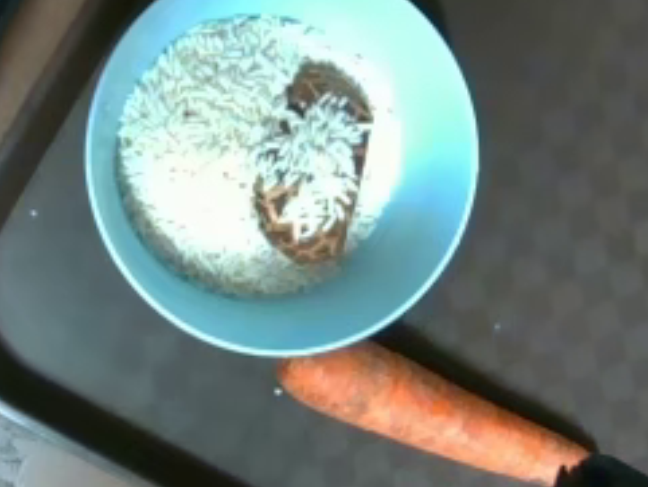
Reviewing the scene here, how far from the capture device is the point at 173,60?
28.0 centimetres

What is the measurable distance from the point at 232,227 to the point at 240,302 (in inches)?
0.99

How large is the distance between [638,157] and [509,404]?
10.4cm

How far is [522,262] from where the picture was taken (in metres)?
0.339

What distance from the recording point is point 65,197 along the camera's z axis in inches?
11.41

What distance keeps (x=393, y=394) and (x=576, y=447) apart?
84 mm

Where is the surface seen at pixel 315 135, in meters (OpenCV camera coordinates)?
(-0.004, -0.035, 0.284)

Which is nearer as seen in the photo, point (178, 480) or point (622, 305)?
point (178, 480)

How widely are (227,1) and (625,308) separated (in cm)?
19.0

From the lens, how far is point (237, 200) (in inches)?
11.33

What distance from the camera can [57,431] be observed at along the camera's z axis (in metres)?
0.291

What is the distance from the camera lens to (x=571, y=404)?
1.148 feet

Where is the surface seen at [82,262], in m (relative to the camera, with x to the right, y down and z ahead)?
(-0.084, 0.007, 0.294)

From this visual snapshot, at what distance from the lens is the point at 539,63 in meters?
0.333

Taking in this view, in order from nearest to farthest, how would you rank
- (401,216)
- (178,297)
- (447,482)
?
(178,297) < (401,216) < (447,482)

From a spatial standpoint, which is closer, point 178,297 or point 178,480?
point 178,297

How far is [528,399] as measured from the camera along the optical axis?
13.57 inches

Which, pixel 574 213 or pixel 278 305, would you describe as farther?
pixel 574 213

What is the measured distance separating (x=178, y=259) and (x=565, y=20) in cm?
16.9

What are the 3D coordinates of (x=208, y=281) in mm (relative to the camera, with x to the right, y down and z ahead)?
(-39, 12, 291)

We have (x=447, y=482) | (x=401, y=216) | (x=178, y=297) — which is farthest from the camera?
(x=447, y=482)

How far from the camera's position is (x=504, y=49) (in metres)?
0.329

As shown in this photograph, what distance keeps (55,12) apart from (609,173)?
0.693 ft
